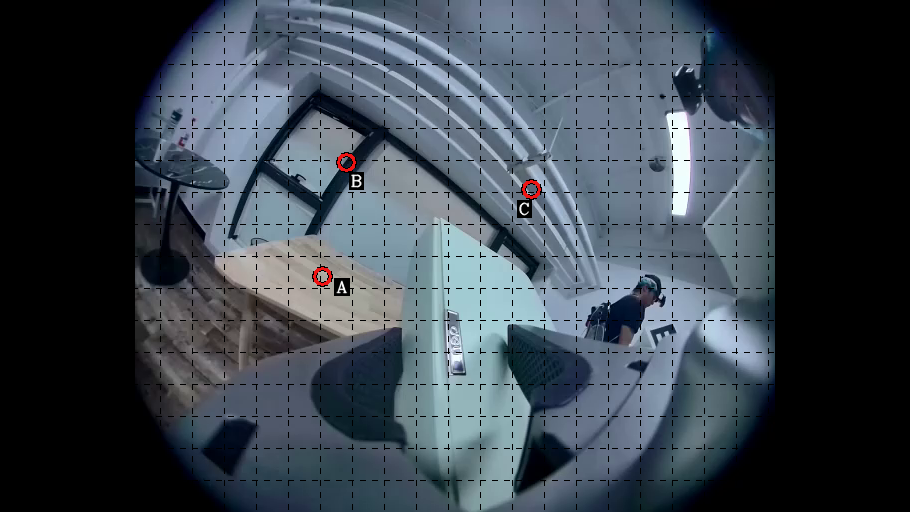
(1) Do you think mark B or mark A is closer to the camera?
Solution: Mark A.
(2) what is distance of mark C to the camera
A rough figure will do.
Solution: ~1143 millimetres.
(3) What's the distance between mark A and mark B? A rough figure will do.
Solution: ~1046 millimetres.
